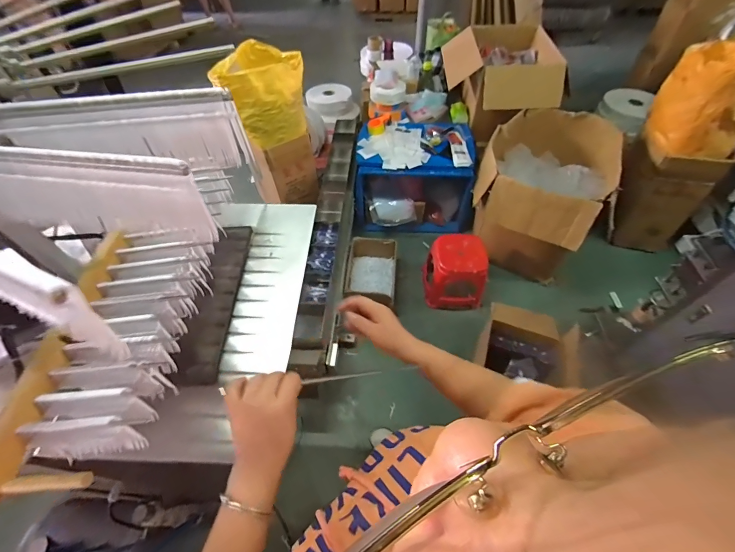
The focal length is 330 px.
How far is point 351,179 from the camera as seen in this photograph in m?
1.814

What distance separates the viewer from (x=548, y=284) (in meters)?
1.759

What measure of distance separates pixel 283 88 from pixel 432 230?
1071 millimetres

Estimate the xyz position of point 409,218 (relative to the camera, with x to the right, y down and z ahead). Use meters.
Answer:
(0.233, -0.319, 1.849)

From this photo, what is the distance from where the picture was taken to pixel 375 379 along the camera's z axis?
1477mm

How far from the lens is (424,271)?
1.742 metres

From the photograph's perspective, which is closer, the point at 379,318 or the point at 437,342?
the point at 379,318

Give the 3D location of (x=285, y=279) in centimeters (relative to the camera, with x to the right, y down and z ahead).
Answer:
(-14.4, 0.7, 58.5)

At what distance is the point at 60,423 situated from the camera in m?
0.321

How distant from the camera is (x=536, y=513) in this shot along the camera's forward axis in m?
0.068

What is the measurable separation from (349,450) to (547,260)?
4.207ft

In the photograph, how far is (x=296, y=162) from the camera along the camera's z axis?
1.718 meters

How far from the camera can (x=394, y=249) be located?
5.689 ft

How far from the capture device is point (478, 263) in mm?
1525

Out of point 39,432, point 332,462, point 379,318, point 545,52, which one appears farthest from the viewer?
point 545,52

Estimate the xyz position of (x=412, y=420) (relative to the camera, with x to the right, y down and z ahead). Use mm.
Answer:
(189, 608, 1403)

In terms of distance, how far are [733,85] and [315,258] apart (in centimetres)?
180.0

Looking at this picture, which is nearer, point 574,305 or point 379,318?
point 379,318

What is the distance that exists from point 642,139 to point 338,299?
1.798 meters

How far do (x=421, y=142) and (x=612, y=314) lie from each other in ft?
4.262

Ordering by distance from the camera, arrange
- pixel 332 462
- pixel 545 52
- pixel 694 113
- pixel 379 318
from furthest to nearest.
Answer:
pixel 545 52 → pixel 694 113 → pixel 332 462 → pixel 379 318

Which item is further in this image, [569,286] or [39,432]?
[569,286]

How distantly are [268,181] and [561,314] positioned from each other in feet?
5.625
